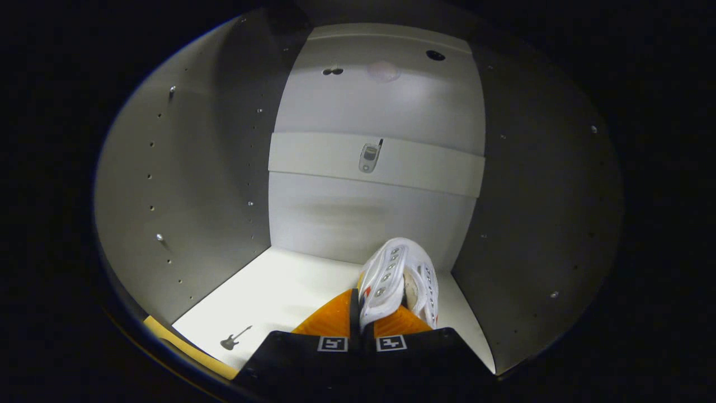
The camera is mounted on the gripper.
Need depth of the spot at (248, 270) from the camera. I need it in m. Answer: Looks like 0.236 metres.
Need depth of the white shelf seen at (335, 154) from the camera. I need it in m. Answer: Looks like 0.264 metres.
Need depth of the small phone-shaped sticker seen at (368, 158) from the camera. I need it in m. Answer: Looks like 0.262 metres.
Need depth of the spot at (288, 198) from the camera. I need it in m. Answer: Looks like 0.292 metres.
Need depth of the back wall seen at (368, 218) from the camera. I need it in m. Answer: Looks like 0.289 metres.
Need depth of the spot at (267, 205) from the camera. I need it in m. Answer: Looks like 0.299 metres.
